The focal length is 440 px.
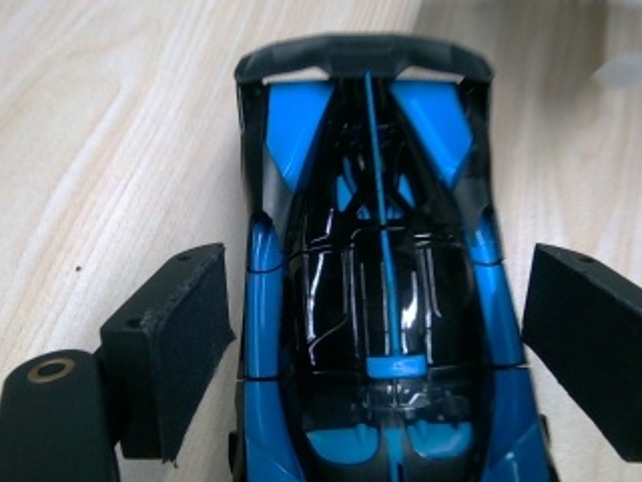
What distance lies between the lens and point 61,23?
0.534 feet

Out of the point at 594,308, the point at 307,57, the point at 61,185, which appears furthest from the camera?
the point at 61,185

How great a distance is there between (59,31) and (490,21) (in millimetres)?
163

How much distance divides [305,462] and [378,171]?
0.188 ft

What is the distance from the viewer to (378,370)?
2.95 inches

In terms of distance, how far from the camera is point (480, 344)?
3.17 inches

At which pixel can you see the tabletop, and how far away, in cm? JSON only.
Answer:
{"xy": [35, 151], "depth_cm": 14.1}

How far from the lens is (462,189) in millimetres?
89

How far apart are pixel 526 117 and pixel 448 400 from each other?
115 millimetres

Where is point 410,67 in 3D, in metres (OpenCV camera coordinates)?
(0.020, -0.039, 0.097)

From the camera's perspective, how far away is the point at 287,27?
6.47 inches

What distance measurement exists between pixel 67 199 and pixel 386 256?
104 millimetres

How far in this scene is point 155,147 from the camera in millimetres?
142

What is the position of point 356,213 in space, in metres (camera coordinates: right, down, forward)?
(0.007, -0.005, 0.086)

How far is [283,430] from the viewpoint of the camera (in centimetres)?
7.5

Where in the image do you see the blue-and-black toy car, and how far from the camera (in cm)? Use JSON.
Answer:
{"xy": [376, 280], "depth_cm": 8.1}

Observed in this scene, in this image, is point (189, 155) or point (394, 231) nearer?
point (394, 231)

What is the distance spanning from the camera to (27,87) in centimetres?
15.1
